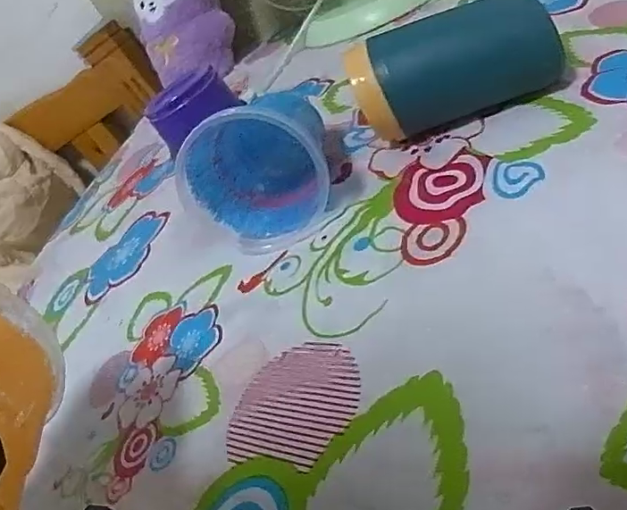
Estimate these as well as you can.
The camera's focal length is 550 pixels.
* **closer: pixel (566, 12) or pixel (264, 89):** pixel (566, 12)
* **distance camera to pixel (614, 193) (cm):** 19.1
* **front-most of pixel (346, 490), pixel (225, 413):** pixel (346, 490)
